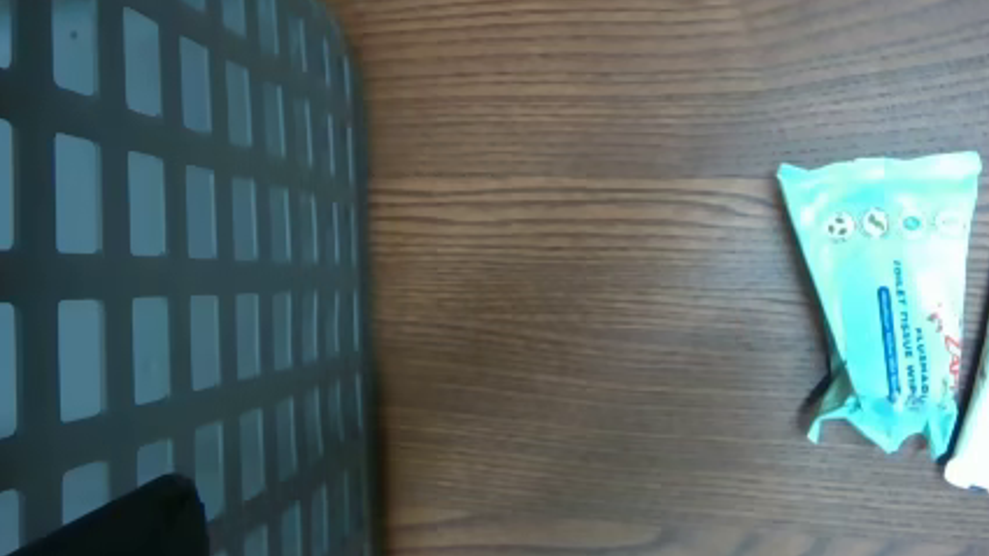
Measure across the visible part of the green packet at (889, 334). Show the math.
Physical span ~ 12.5 cm
Edges: (877, 160), (897, 448)
Span in the image = sqrt((897 - 877)**2 + (448 - 160)**2) = 289 px
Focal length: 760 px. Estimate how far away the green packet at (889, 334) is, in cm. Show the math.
Depth = focal length * physical span / span in the image = 760 * 12.5 / 289 = 32.9 cm
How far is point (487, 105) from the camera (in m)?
0.37
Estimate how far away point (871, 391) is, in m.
0.32
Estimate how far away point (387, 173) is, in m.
0.38
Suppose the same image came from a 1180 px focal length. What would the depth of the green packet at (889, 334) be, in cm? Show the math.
Depth = focal length * physical span / span in the image = 1180 * 12.5 / 289 = 51.0 cm
